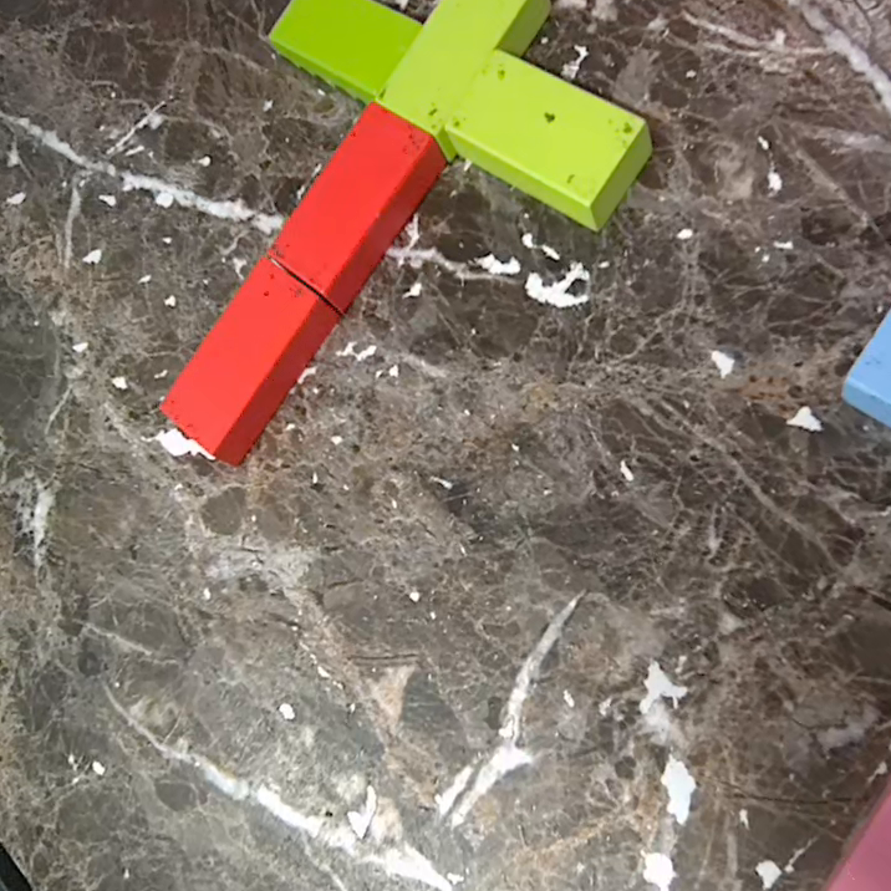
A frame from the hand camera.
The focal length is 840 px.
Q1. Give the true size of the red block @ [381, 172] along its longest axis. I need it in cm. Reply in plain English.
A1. Best guess, 6.1cm.

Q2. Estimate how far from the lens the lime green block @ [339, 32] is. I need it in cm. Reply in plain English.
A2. About 29.7cm.

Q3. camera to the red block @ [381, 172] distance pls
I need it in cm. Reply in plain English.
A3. Looks like 27.8cm.

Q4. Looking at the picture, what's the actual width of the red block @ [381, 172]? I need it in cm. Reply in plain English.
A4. My estimate is 3.3cm.

